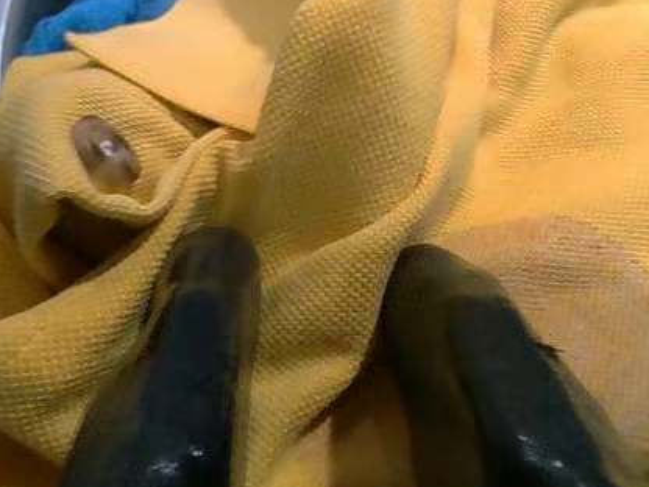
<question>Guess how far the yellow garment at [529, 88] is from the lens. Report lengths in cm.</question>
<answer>12 cm</answer>
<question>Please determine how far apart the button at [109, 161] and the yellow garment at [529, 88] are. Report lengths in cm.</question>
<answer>8 cm</answer>
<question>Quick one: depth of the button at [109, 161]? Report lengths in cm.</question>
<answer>10 cm</answer>
